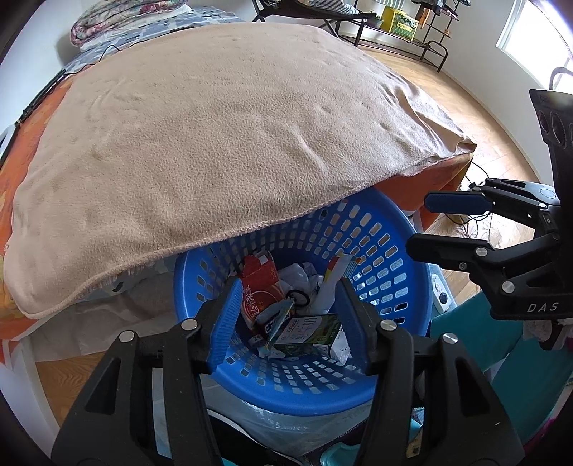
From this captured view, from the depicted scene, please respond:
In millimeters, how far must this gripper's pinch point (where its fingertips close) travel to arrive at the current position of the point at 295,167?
86

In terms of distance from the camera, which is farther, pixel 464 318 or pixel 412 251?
pixel 464 318

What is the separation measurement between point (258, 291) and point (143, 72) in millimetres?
383

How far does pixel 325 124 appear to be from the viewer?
19.2cm

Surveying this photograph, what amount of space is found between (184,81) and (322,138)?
7.25 inches

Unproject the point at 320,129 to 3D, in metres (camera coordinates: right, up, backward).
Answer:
(0.030, 0.089, -0.188)

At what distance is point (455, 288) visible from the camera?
48.2cm

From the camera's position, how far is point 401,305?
215 millimetres

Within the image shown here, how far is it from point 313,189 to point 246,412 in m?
0.400

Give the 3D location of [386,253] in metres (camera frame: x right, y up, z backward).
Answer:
(0.124, -0.034, -0.258)

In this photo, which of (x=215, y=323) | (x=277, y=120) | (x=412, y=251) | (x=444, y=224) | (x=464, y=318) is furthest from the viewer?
(x=444, y=224)

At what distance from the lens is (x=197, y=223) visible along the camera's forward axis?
0.426 ft

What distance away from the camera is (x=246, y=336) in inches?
13.06

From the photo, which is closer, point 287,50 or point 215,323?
point 215,323

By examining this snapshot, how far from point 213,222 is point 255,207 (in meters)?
0.029

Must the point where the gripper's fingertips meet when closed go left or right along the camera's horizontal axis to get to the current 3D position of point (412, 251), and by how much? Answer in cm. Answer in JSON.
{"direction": "right", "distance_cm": 7.7}

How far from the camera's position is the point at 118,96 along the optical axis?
0.185m

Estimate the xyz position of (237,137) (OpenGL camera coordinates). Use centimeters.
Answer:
(-4.1, 7.3, -16.9)

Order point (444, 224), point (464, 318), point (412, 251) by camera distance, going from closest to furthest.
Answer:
point (412, 251) → point (464, 318) → point (444, 224)

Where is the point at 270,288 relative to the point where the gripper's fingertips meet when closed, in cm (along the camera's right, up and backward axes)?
(-2.6, -6.1, -19.9)

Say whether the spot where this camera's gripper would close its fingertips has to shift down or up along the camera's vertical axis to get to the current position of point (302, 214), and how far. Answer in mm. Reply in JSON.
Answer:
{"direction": "up", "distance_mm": 43}

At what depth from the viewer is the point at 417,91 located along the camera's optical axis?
0.301m

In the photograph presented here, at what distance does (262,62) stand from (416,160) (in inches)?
9.38

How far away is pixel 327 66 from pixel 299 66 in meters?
0.055

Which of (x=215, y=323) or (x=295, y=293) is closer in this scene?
(x=215, y=323)

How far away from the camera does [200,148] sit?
15.9 centimetres

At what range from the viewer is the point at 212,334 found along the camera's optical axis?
7.2cm
